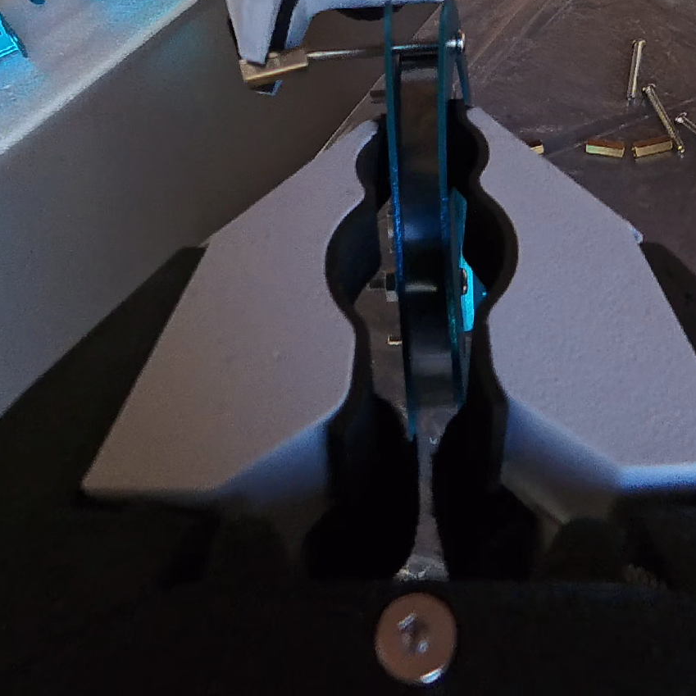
the white foam tray at (70, 64) distance from lens = 36 centimeters
the thin screw at (351, 53) distance from lens = 17 centimeters
the small brass standoff at (276, 68) distance from lens = 15 centimeters
the blue round plate assembly at (415, 229) distance from lens = 12 centimeters
pixel (46, 216) distance from lens = 31 centimeters
pixel (91, 410) distance from lens = 8 centimeters
depth to pixel (303, 357) = 8 centimeters
